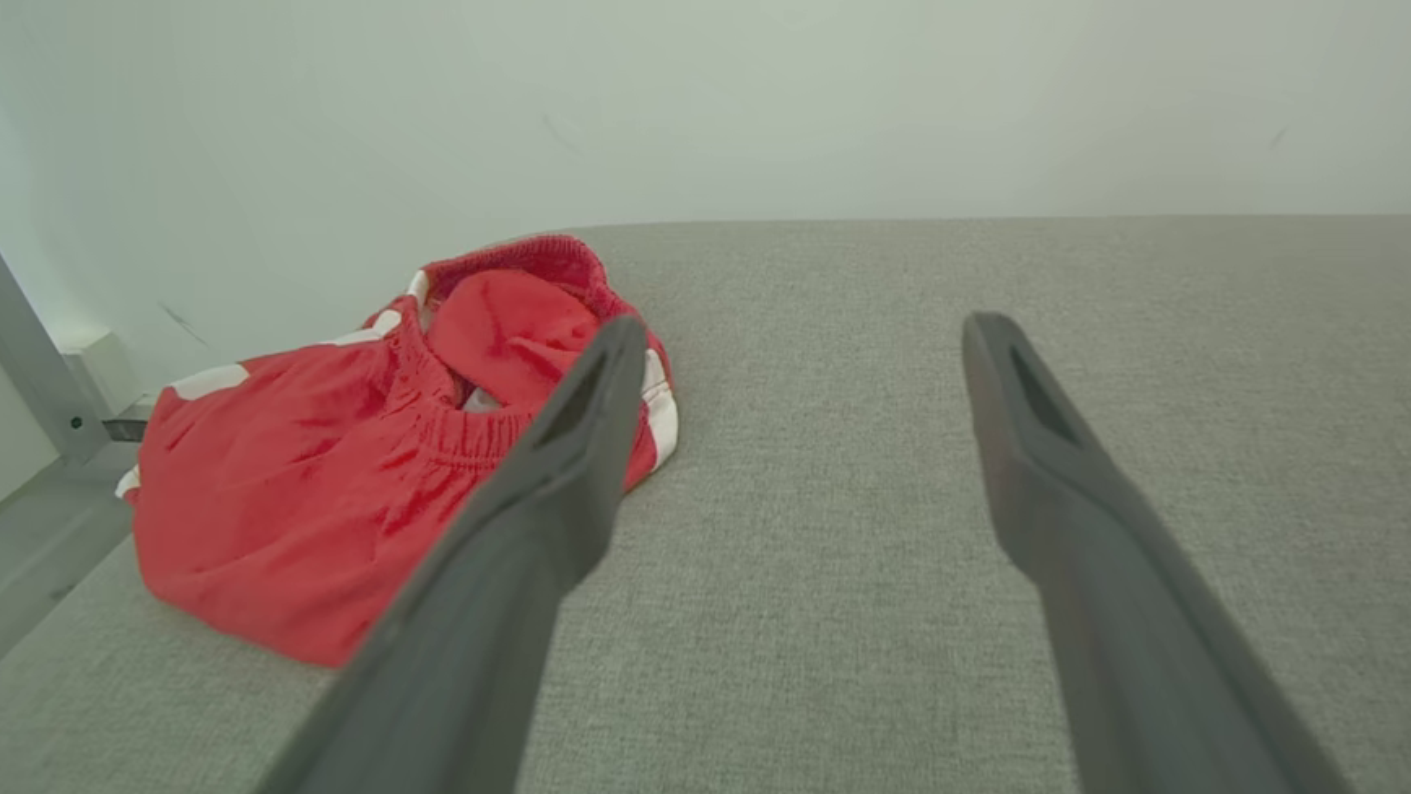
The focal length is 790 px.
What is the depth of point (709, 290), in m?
0.415
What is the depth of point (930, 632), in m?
0.230
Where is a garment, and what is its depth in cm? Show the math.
Position in the image: (321, 448)
Endpoints: (185, 609), (481, 251)
Size in the image = √((481 − 185)² + (609 − 251)²) = 465 px
Actual size ≈ 18.4 cm
Depth = focal length × actual size / size in the image = 790 × 18.4 / 465 = 31.3 cm
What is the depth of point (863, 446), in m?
0.294
